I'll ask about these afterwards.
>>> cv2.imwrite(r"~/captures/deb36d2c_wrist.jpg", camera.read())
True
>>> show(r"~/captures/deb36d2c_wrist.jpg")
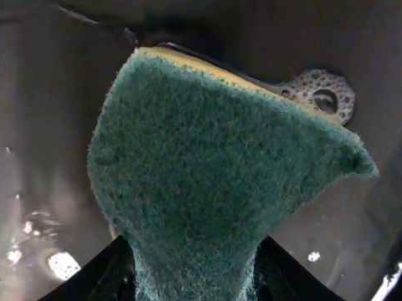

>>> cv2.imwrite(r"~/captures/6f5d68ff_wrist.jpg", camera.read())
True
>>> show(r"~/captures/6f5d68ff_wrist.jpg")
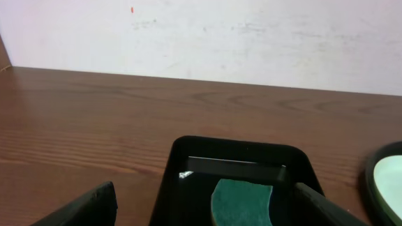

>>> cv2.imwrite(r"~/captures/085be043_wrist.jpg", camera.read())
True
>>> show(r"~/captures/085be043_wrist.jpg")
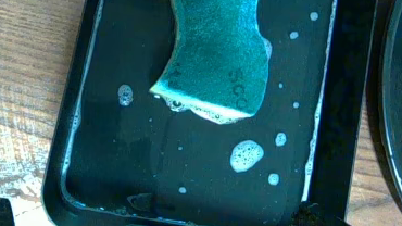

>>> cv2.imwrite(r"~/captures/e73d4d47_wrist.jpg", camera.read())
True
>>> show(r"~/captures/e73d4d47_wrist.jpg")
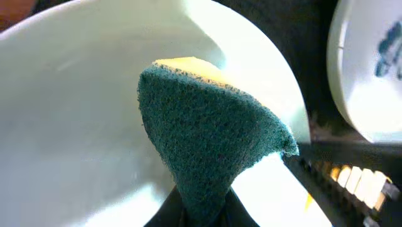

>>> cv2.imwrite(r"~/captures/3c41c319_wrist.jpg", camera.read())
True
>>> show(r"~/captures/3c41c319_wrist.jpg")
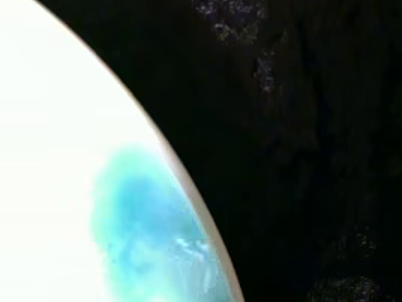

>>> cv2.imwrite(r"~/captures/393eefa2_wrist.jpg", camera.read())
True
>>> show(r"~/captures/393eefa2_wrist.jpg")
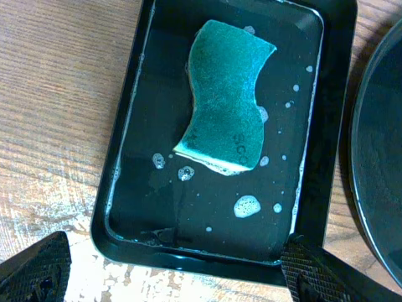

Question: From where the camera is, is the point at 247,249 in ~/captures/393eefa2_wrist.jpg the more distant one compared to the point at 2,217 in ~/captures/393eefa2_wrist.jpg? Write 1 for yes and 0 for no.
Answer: 1

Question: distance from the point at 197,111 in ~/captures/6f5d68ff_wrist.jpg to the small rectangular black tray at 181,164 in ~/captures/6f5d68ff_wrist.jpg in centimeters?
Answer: Just about 16.8 centimeters.

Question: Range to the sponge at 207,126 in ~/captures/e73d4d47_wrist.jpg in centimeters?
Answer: That's 6.1 centimeters.

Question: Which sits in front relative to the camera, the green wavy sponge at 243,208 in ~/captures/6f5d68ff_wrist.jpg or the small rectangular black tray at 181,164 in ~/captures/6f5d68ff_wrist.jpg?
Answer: Looks like the green wavy sponge.

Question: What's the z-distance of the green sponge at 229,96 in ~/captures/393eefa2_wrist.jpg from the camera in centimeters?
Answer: About 22.8 centimeters from the camera.

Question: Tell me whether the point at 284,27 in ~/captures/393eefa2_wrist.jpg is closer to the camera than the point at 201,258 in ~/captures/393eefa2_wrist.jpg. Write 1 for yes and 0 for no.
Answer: 0

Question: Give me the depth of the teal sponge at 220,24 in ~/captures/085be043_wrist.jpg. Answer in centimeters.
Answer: The teal sponge at 220,24 in ~/captures/085be043_wrist.jpg sits about 22.4 centimeters away.

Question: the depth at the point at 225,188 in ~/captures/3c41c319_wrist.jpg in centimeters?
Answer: 9.3 centimeters from the camera.

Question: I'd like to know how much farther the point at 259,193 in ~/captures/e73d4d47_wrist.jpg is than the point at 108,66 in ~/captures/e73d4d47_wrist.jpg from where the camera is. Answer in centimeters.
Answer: 5.0 centimeters, approximately.

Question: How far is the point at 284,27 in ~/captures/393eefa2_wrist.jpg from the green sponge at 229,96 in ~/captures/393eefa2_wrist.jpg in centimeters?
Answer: approx 10.9 centimeters

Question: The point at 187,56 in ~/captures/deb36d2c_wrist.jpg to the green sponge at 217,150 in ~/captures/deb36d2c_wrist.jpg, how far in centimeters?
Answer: My estimate is 3.1 centimeters.

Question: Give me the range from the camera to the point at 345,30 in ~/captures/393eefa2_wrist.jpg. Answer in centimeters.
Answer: The depth is 26.1 centimeters.

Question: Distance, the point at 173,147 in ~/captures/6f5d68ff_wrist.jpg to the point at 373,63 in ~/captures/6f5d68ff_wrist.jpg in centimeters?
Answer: Around 56.4 centimeters, point to point.

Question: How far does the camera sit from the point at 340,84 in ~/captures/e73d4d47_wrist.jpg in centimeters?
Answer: I'd say 14.7 centimeters.

